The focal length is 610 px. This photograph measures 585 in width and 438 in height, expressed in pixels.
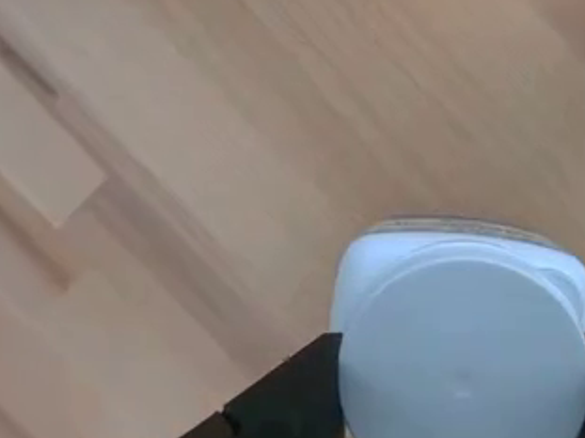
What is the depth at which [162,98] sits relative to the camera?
0.661 feet

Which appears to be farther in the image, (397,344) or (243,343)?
(243,343)

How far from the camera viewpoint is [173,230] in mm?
354

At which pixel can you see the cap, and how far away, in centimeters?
[362,408], 9.2 centimeters

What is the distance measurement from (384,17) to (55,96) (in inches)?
9.41

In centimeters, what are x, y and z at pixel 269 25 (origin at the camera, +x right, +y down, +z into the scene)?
(-0.6, -5.9, 19.5)

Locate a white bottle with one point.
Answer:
(458, 369)

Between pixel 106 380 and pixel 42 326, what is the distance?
47 millimetres

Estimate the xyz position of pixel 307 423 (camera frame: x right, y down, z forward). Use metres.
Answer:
(0.002, 0.025, 0.075)

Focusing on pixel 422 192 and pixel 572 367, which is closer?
pixel 572 367

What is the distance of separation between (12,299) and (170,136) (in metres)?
0.218

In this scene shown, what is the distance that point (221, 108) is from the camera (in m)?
0.198

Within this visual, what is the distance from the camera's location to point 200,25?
0.200 m

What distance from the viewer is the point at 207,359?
1.144 feet

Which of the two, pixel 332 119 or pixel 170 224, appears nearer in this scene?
pixel 332 119

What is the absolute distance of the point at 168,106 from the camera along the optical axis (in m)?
0.201

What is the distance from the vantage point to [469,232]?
10.6 centimetres

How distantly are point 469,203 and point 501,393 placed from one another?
0.330 ft

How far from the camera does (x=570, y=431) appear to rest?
0.279 ft
